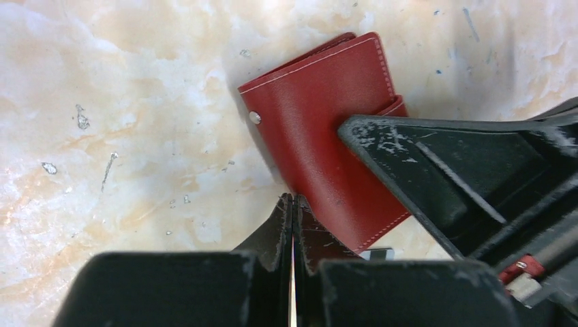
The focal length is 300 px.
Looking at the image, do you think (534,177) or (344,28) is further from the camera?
(344,28)

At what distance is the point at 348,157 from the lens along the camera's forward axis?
155 millimetres

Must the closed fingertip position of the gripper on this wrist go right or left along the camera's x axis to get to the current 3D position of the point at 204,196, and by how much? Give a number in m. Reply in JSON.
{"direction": "left", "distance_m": 0.045}

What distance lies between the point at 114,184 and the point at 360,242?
0.128 meters

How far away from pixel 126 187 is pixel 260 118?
7.0 centimetres

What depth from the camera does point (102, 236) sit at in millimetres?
137

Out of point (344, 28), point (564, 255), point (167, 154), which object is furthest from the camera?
point (344, 28)

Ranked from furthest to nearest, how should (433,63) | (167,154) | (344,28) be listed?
(433,63) > (344,28) > (167,154)

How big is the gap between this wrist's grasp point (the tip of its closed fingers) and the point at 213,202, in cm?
4.2

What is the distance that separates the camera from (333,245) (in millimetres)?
87

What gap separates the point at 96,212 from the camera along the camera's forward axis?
0.134 metres

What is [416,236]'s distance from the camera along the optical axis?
0.200 meters

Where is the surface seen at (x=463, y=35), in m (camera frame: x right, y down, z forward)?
(0.110, -0.083, 0.189)

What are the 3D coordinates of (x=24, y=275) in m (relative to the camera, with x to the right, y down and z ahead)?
(-0.119, 0.049, 0.129)

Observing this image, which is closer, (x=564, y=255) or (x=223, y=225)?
(x=564, y=255)

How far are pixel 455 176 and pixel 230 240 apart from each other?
115mm

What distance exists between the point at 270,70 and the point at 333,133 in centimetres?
4.6

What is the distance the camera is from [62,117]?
125 mm

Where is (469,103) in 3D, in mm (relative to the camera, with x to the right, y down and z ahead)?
(119, -41, 198)

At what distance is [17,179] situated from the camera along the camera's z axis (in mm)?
123

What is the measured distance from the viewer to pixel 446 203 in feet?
0.429

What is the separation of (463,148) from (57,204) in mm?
182

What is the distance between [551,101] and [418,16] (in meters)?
0.141

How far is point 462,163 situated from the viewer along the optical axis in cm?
13.0

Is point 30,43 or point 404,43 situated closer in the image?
point 30,43

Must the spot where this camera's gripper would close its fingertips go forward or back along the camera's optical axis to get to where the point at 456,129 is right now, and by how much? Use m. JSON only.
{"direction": "back", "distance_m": 0.018}

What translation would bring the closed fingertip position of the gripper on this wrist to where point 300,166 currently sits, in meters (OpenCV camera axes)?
(0.003, -0.018, 0.000)
